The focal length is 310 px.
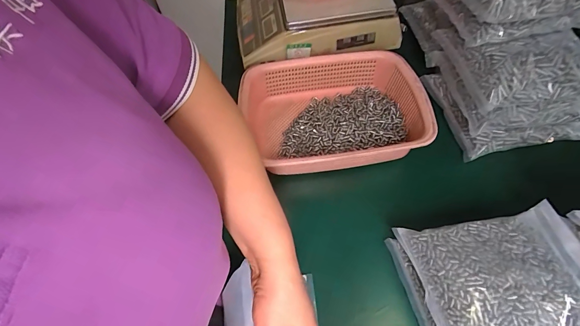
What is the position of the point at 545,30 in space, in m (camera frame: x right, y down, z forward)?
(0.373, -0.193, 0.453)

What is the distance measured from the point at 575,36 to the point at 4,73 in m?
0.666

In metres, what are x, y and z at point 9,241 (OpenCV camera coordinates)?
(-0.107, 0.030, 0.118)

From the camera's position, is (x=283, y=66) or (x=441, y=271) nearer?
(x=441, y=271)

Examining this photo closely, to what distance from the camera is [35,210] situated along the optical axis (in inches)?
5.03

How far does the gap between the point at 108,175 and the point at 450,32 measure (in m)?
0.559

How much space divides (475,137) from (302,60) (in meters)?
0.313

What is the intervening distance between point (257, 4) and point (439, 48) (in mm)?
404

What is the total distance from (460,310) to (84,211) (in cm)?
35.7

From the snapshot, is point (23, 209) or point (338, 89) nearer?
point (23, 209)

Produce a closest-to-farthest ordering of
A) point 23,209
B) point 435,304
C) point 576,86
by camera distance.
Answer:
point 23,209, point 435,304, point 576,86

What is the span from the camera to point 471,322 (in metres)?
0.321

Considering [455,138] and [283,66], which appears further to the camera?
[283,66]

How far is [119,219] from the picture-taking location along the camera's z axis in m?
0.151

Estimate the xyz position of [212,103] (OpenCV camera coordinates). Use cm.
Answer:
(-7.2, -5.6, 28.9)

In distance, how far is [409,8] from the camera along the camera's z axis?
65.4 centimetres

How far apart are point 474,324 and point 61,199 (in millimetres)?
375

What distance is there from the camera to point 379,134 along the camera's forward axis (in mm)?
505

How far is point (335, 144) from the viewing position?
0.500 meters

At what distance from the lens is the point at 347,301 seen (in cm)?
47.3

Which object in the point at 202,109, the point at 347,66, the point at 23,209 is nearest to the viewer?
the point at 23,209

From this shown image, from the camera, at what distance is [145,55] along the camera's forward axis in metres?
0.239

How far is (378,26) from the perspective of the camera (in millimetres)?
588
